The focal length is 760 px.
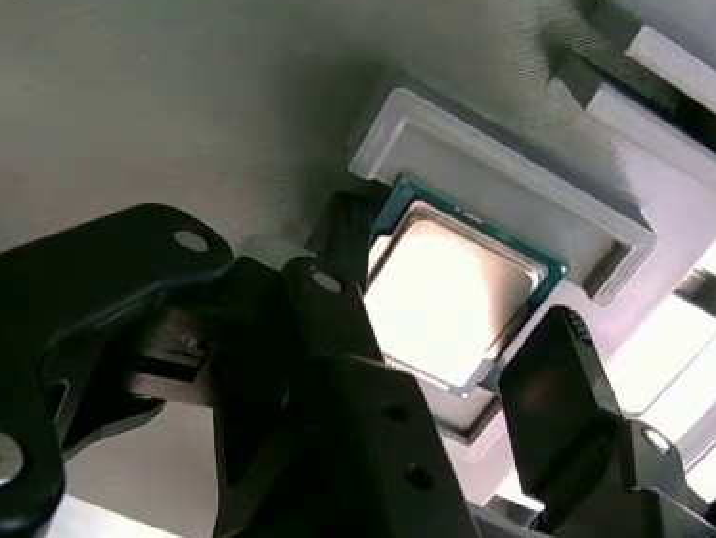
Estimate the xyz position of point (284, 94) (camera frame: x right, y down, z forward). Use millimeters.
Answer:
(-13, -32, 144)

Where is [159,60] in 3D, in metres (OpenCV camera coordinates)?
(-0.035, -0.037, 0.142)

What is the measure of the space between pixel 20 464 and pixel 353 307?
5.5 centimetres

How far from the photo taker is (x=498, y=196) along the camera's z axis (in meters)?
0.139

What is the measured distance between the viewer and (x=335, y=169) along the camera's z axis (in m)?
0.150

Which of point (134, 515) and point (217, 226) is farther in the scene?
point (134, 515)

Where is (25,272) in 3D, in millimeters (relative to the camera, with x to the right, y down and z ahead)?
(-39, 1, 92)

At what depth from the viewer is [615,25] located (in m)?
0.126

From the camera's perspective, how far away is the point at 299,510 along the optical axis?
7.9cm

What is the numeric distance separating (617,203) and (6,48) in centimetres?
11.6

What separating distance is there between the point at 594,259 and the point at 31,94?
0.110m

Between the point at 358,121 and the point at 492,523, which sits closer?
the point at 492,523

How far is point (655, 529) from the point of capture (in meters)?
0.089

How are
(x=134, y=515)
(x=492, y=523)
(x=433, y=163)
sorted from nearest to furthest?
(x=492, y=523), (x=433, y=163), (x=134, y=515)

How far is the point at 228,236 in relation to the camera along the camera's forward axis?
157 mm

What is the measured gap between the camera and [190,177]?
152mm

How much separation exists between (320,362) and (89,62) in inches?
3.22

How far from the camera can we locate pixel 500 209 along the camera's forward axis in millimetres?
141

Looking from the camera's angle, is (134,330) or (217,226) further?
(217,226)

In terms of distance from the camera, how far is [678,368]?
17.6 cm

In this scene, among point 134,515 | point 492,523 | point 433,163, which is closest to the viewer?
point 492,523

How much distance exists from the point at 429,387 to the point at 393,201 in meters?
0.044
